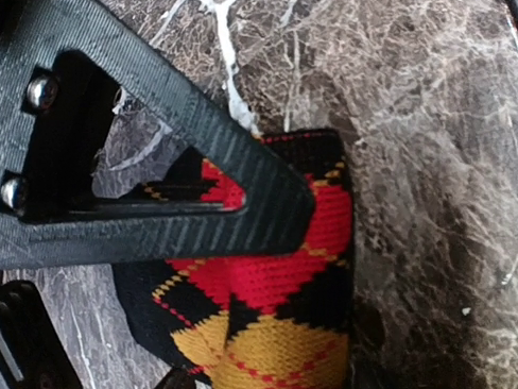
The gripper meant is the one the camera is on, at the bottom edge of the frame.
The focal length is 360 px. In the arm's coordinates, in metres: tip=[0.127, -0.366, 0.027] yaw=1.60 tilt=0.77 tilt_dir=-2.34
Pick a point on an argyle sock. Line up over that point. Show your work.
Argyle sock: at (256, 325)
Going straight down, the gripper lands at: (275, 382)
Gap right in the picture ≈ 0.003 m
Gap up in the picture ≈ 0.020 m
Picture right, in the arm's axes = (cos(yaw), sin(yaw)) = (cos(1.60), sin(1.60)) = (-0.029, 1.000)
Picture up, in the arm's axes = (-sin(yaw), cos(yaw)) = (-1.000, -0.029)
Move = gap right · picture right + gap up · picture up = 0.003 · (-0.029, 1.000) + 0.020 · (-1.000, -0.029) = (-0.020, 0.002) m
Target = tip + move = (0.127, -0.366) + (-0.020, 0.002) = (0.107, -0.364) m
Distance to move = √((-0.020)² + 0.002²) = 0.02010 m
Lined up before the move (within 0.02 m)? 0.02010 ≥ 0.02, so no
